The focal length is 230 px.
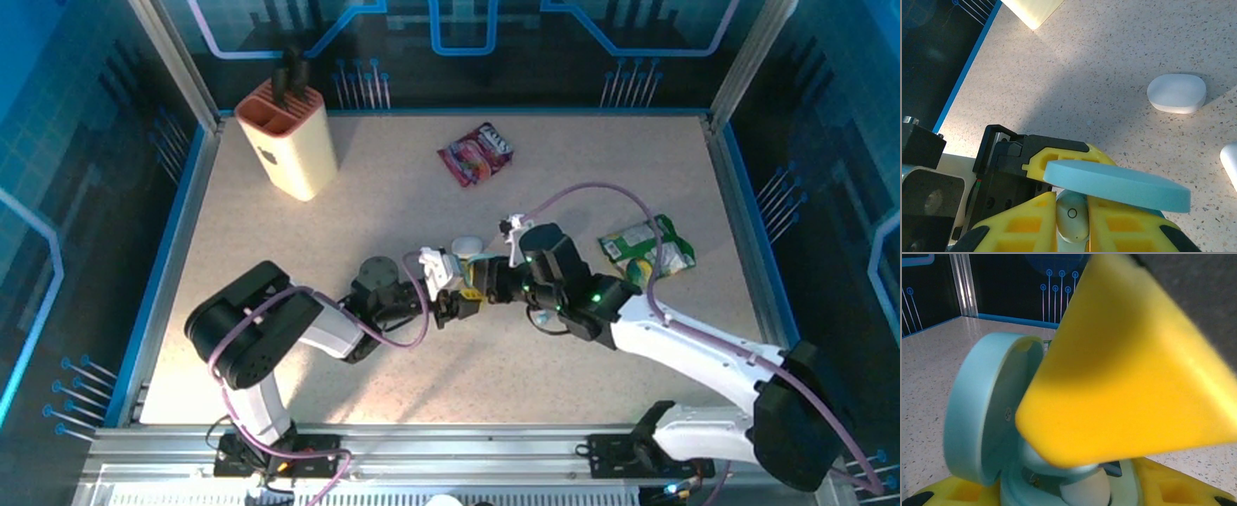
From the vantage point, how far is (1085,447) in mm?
43

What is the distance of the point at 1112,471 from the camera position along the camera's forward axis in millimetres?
63

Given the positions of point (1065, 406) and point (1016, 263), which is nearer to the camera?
point (1065, 406)

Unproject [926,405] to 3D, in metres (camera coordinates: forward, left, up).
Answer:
(0.323, 0.201, -0.036)

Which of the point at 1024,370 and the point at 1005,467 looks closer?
the point at 1005,467

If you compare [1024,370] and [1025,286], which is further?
[1025,286]

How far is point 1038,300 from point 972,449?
0.681 metres

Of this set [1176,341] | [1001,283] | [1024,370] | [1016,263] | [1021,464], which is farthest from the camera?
[1001,283]

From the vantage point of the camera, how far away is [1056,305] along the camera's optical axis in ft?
2.189

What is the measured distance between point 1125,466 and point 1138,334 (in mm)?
49

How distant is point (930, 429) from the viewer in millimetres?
283

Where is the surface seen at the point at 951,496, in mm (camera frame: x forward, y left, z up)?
(60, 31, -30)

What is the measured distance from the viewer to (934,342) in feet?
1.698

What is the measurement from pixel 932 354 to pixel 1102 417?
51.2 centimetres

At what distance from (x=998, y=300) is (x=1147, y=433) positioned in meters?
0.763

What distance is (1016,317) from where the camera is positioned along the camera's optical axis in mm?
726

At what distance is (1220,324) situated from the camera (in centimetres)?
3.0

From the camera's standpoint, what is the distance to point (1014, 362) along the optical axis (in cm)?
7.3

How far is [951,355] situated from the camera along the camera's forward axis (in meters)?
0.460

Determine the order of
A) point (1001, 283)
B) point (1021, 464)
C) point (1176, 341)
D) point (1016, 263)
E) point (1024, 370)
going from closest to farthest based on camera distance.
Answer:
point (1176, 341) → point (1021, 464) → point (1024, 370) → point (1016, 263) → point (1001, 283)

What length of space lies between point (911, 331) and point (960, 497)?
0.665 m

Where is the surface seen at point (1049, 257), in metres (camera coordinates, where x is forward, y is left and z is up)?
(0.610, 0.052, 0.320)

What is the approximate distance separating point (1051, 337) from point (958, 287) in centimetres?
36.0
